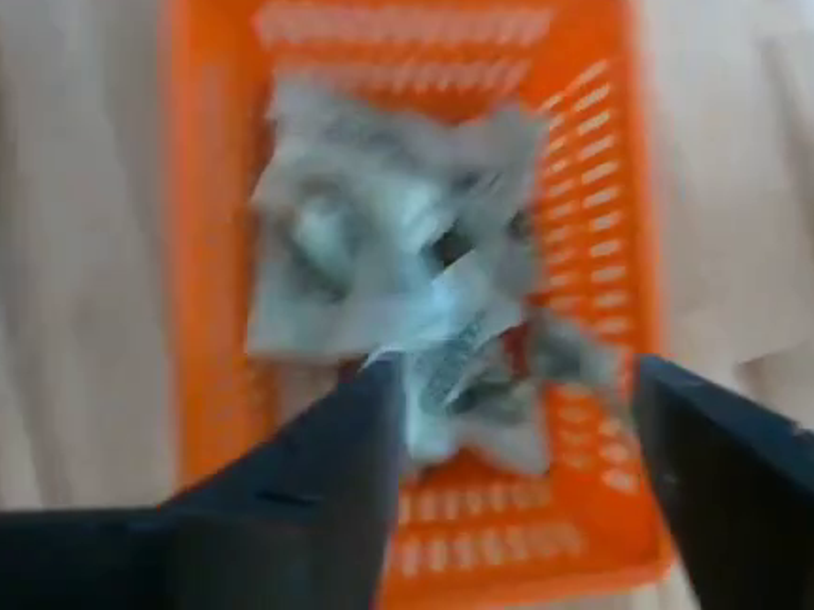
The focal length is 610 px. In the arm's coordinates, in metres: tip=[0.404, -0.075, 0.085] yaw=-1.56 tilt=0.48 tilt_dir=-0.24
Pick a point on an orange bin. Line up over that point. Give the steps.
Orange bin: pixel (204, 212)
Where the gripper would land: (469, 361)
Gap right in the image ≈ -0.068 m
Gap up in the image ≈ 0.037 m
Image right, in the arm's axes = (cos(yaw), sin(yaw)) = (cos(-1.56), sin(-1.56)) = (0.011, -1.000)
Image up, in the arm's axes = (-sin(yaw), cos(yaw)) = (1.000, 0.011)
Move = gap right × image right + gap up × image up = -0.068 × (0.011, -1.000) + 0.037 × (1.000, 0.011) = (0.036, 0.068) m
New position = tip + move = (0.404, -0.075) + (0.036, 0.068) = (0.440, -0.007) m
Distance to move = √(0.036² + 0.068²) = 0.077 m
Lined up before moving (within 0.02 m)? 0.077 ≥ 0.02, so no
